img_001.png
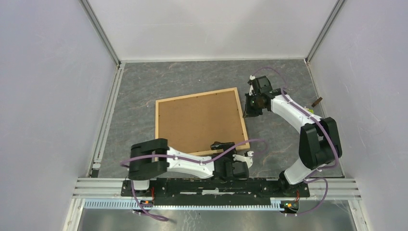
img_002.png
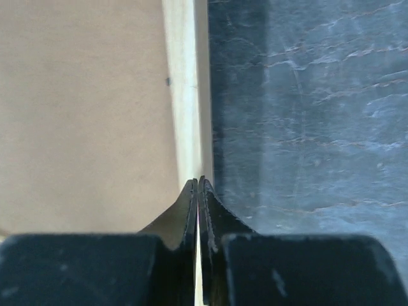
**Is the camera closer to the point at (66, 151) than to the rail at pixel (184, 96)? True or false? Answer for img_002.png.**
false

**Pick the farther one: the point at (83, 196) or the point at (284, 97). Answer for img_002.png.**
the point at (83, 196)

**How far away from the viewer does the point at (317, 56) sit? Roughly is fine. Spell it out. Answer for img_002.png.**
one hundred seventy millimetres

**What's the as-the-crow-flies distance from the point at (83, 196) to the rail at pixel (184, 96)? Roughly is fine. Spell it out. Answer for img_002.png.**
one hundred sixty-six millimetres

